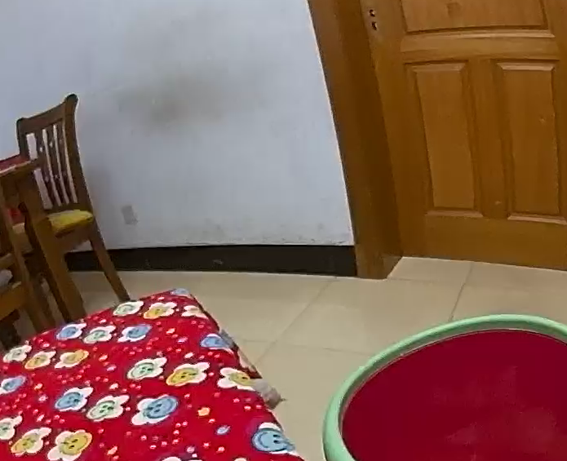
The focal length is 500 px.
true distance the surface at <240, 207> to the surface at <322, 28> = 0.81 metres
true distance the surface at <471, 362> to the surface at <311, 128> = 1.42 metres
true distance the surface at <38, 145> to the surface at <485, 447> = 2.07 metres
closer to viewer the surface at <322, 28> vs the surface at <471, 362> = The surface at <471, 362>
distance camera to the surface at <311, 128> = 1.78 metres
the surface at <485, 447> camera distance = 0.47 metres
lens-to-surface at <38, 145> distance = 1.99 metres
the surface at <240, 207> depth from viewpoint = 2.06 metres
